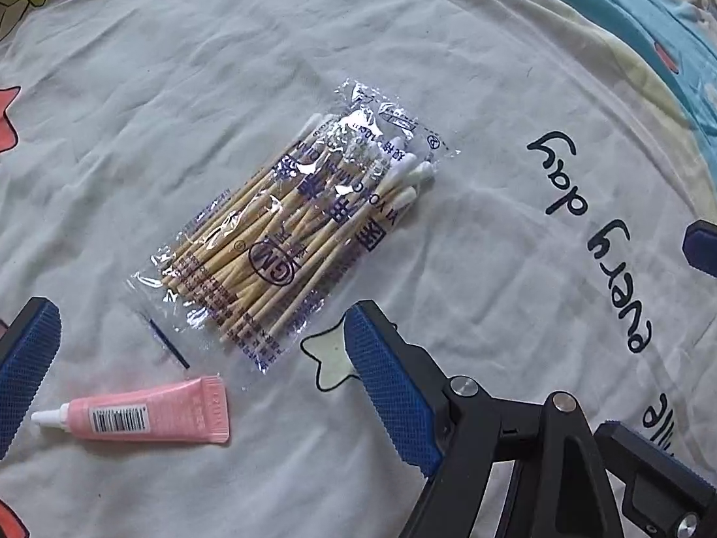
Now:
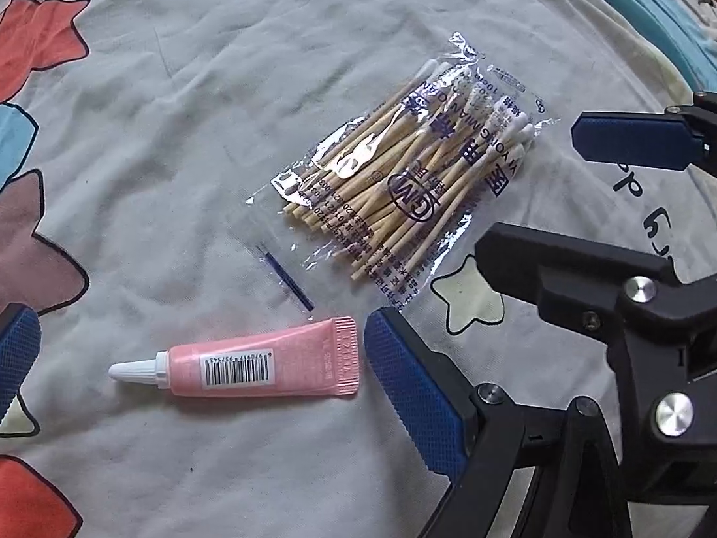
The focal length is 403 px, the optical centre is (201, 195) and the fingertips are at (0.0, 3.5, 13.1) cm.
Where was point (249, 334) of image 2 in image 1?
[135, 389]
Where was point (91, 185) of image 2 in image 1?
[17, 265]
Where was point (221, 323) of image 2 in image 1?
[114, 379]
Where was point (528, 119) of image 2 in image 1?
[421, 159]
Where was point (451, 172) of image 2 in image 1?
[320, 235]
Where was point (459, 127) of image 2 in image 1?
[330, 185]
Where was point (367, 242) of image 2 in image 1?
[232, 310]
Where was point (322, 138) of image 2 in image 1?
[199, 211]
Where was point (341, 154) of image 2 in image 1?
[211, 227]
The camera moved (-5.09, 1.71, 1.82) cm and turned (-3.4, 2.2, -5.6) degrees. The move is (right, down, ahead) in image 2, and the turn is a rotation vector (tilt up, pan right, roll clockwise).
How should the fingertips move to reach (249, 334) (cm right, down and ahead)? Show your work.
Same point in image 1: (135, 389)
Lens distortion: too large to triangulate
Estimated depth ≈ 12.1 cm
Right of the camera ≈ 1.5 cm
Down from the camera ≈ 4.4 cm
Offset = (right, down, depth) - fingertips = (1.5, 4.4, 12.1) - (0.0, 3.5, 13.1) = (1.5, 0.9, -1.0) cm
Would closing now pinch that exact spot? yes
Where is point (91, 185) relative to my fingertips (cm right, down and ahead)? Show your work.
Same point in image 1: (17, 265)
Lens distortion: too large to triangulate
Estimated depth ≈ 15.1 cm
Right of the camera = (x - centre x) × depth / focal length = (91 - 201) × 15.1 / 403 = -4.1 cm
Down from the camera = (y - centre y) × depth / focal length = (185 - 195) × 15.1 / 403 = -0.4 cm
Offset = (right, down, depth) - fingertips = (-4.1, -0.4, 15.1) - (0.0, 3.5, 13.1) = (-4.1, -3.9, 2.0) cm
Would closing now pinch that exact spot? no
